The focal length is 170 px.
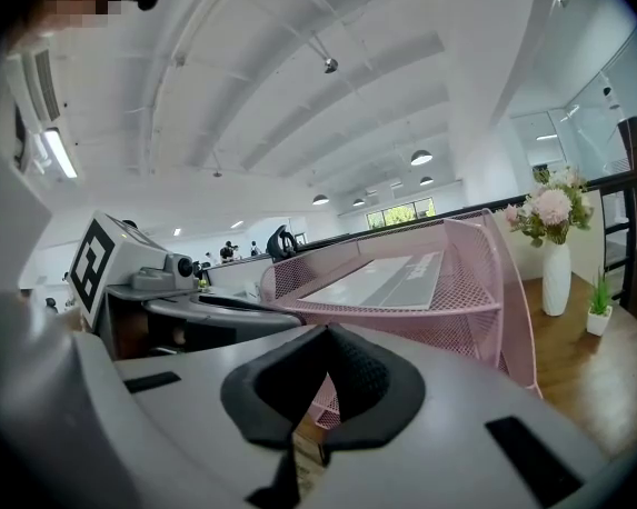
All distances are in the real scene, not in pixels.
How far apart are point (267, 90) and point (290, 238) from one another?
297.7cm

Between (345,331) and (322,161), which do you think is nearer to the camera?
(345,331)

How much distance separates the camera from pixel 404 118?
2848 millimetres

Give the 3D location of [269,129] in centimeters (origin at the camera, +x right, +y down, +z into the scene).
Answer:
(-110.8, -269.9, 303.8)

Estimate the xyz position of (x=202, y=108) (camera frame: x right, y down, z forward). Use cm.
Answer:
(-205.6, -245.8, 196.4)

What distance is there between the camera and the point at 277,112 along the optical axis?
2.611 metres

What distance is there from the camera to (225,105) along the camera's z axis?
80.92 inches

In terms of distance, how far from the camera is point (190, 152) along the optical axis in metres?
2.928

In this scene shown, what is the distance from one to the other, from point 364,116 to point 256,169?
10.723 feet

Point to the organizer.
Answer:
[481,293]

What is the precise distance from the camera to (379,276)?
0.211 meters

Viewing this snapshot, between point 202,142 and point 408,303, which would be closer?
point 408,303

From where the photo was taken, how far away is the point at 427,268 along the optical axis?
18.2 centimetres

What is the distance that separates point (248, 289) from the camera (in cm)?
137.0

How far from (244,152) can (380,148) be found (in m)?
3.713

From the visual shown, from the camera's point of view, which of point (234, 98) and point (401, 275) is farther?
point (234, 98)

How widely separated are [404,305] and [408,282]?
5.1 cm

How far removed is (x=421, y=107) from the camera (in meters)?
2.474
